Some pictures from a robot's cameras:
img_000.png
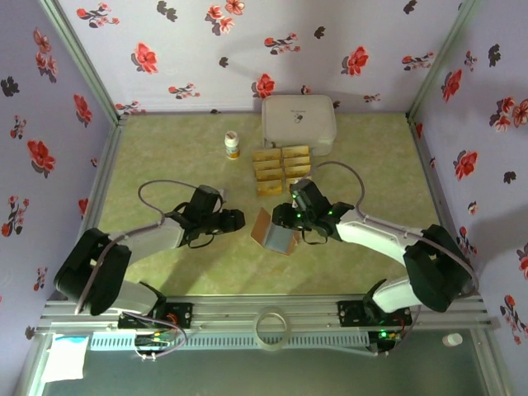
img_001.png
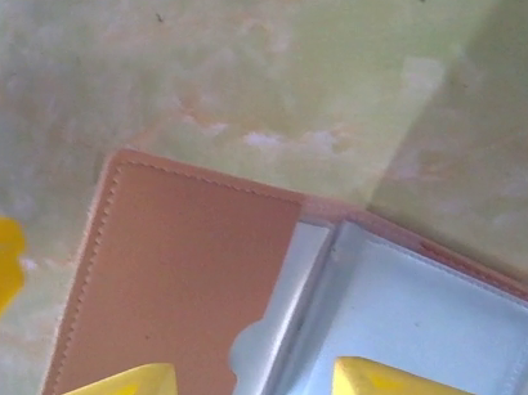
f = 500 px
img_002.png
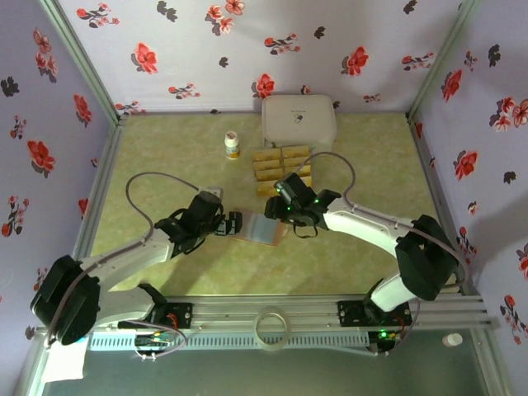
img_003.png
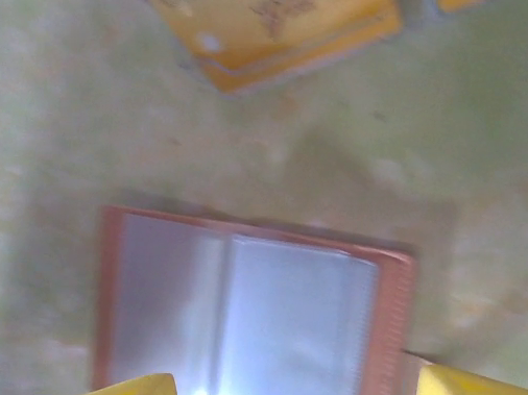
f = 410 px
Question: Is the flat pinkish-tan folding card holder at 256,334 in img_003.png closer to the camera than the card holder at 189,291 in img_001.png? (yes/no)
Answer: no

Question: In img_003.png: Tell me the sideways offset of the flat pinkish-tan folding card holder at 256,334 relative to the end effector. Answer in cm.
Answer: left by 1.7 centimetres

